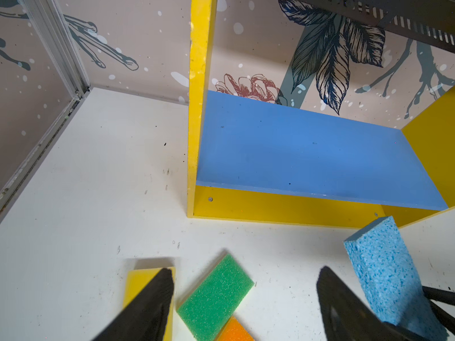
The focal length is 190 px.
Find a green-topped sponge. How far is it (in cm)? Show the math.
Position in the image: (205, 311)
Edges: (199, 285), (232, 314)
Span in the image = √((232 − 199)² + (314 − 285)²) = 44 px
True span ≈ 6.7 cm
Distance = focal length × true span / span in the image = 190 × 6.7 / 44 = 28.9 cm
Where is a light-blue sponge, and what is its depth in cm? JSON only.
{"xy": [379, 255], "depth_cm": 19.0}
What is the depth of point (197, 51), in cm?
13.9
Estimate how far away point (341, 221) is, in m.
0.465
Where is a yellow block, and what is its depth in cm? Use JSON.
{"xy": [139, 277], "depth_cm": 29.6}
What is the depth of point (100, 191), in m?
0.378
